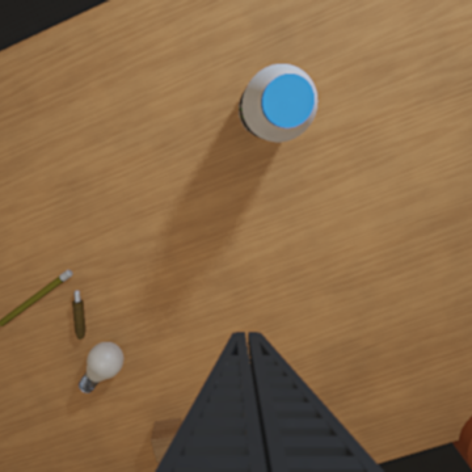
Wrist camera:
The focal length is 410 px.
Question: Need the left-right offset of the bulb seen at (101, 365) wrt the fingertips. Roughly is fine.
Answer: 12 cm to the left

Question: Q: in the gripper frame, how should the end effector translate to align with the bottle seen at (278, 104)? Roughly is fine.
Answer: 2 cm to the right, then 9 cm up

Question: What's the sideways correction so the jaws line up with the pencil seen at (33, 299)? Roughly is fine.
Answer: 19 cm to the left

Question: Should you shift left or right to be lined up with the block seen at (163, 435)?
Answer: Left

Question: Tell me the end-effector-frame translation to the spot at pixel (455, 70). Roughly is fine.
Answer: 19 cm to the right, then 12 cm up, then 23 cm forward

